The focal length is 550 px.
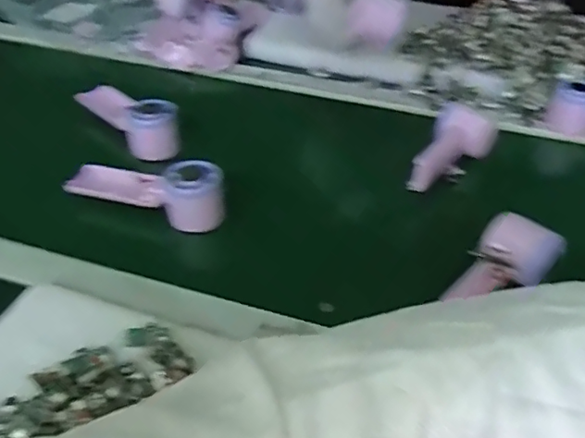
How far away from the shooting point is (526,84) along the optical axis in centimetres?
74.1

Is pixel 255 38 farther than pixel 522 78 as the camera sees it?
Yes

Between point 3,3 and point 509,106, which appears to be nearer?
point 509,106

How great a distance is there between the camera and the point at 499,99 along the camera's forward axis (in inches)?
29.35

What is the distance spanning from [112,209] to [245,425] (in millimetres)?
454

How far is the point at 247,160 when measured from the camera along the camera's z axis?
68.2cm

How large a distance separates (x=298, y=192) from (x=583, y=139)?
1.237 feet

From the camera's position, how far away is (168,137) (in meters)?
0.656

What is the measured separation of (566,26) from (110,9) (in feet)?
2.575

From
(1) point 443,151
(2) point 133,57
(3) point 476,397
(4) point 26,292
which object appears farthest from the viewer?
(2) point 133,57

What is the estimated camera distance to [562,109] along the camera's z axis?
711mm

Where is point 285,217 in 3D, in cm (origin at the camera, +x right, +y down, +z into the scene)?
(-0.9, -0.2, 73.2)

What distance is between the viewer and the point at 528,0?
0.762m

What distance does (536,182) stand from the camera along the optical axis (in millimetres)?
776

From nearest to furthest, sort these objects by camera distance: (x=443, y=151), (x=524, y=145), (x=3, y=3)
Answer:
1. (x=443, y=151)
2. (x=524, y=145)
3. (x=3, y=3)

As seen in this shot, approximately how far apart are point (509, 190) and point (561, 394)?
1.951 ft

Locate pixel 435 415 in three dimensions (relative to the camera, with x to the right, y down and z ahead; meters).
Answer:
(0.054, 0.075, 0.210)

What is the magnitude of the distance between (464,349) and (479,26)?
0.647 metres

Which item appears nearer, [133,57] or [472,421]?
[472,421]

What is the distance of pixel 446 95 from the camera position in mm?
742

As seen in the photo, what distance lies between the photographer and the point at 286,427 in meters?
0.188

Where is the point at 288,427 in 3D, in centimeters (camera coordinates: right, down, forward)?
(-0.1, 7.1, 18.8)

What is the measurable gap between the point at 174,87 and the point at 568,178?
22.79 inches
